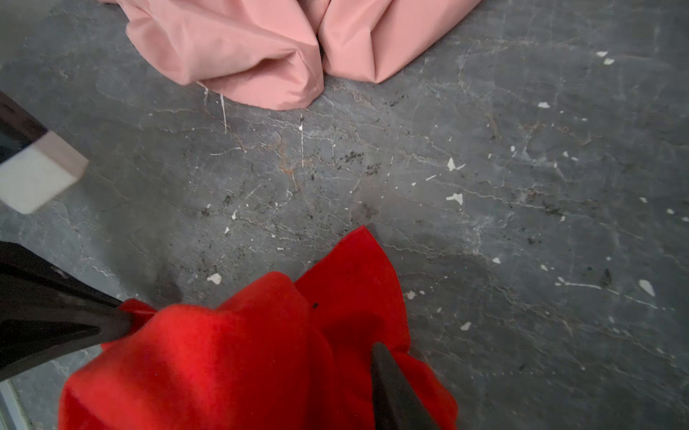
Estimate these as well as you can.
The spot at column 117, row 82 has a depth from the camera of 28.5 cm.
The estimated depth of the spot at column 122, row 324 from the camera is 17.0 cm.
The spot at column 502, row 63 has a depth from the camera of 18.8 cm.
The real-world distance between the spot at column 122, row 324 and the spot at column 460, row 315 is approximately 23.2 cm.
